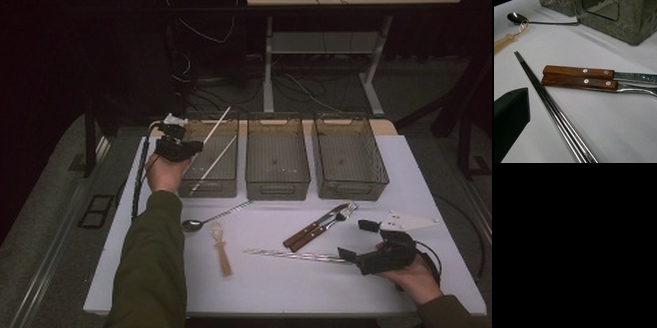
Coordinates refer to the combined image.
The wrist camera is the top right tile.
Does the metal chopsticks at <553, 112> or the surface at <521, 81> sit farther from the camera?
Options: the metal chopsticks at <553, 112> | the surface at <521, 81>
the surface at <521, 81>

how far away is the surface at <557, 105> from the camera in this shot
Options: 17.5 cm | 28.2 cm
17.5 cm

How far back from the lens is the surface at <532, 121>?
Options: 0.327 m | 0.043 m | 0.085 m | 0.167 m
0.167 m

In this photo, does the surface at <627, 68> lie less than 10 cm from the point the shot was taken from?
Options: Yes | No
No

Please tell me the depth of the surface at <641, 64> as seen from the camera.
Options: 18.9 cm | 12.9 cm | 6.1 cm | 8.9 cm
18.9 cm

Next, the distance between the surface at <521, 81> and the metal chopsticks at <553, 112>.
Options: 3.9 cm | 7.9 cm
7.9 cm

